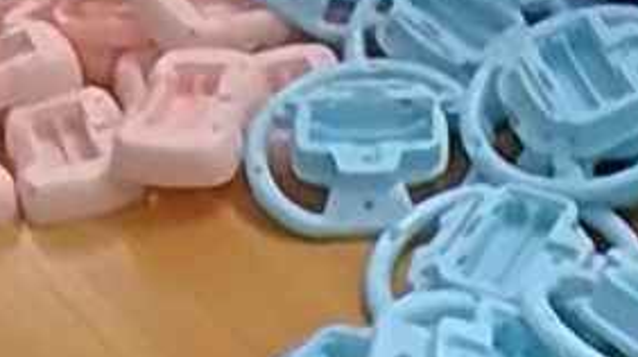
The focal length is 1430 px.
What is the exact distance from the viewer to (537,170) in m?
0.571

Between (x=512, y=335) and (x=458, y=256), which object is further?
(x=458, y=256)

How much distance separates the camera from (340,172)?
57.6 cm

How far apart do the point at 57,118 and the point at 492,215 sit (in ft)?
0.733

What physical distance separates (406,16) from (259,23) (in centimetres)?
8.1

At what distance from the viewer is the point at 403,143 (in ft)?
1.916

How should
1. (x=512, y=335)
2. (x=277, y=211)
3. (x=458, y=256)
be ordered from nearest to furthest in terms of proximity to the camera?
(x=512, y=335) → (x=458, y=256) → (x=277, y=211)

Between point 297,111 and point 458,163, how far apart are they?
71 millimetres

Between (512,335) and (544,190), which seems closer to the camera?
(512,335)

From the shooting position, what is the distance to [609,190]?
554mm

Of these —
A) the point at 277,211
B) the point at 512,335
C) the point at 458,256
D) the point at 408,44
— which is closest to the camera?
the point at 512,335

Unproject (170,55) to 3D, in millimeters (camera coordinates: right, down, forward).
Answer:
(-67, -56, 650)

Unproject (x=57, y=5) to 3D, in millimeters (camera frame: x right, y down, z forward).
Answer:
(-130, -86, 711)

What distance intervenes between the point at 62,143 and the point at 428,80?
175mm

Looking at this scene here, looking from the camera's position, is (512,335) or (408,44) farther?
(408,44)

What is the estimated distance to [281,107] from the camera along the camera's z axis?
0.614 m

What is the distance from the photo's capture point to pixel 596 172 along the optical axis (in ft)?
1.853

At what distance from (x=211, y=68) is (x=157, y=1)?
0.063 meters

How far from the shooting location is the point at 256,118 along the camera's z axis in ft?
2.016

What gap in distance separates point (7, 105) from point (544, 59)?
9.79 inches

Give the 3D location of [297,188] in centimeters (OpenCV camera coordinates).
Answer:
(-0.9, 0.4, 58.8)

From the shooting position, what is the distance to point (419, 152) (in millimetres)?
585

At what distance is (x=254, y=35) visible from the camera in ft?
2.274
